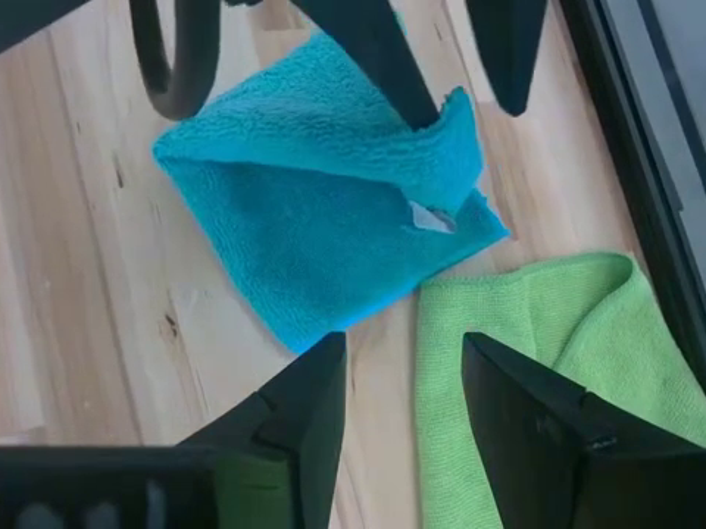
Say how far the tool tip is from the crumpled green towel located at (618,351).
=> about 237 mm
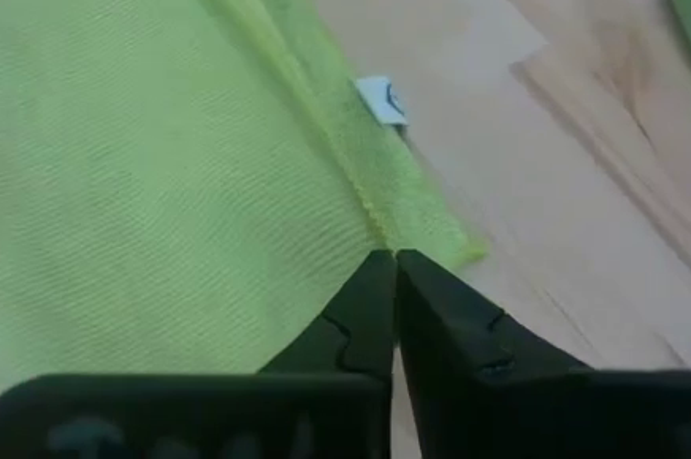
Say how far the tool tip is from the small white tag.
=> about 94 mm
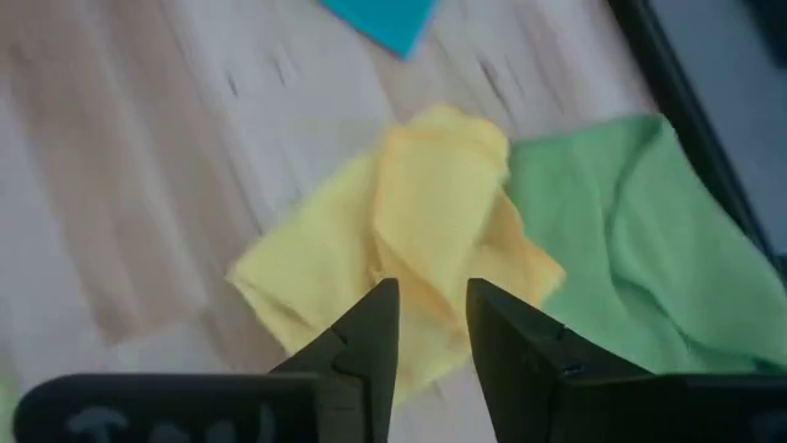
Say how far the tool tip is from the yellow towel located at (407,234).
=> about 85 mm
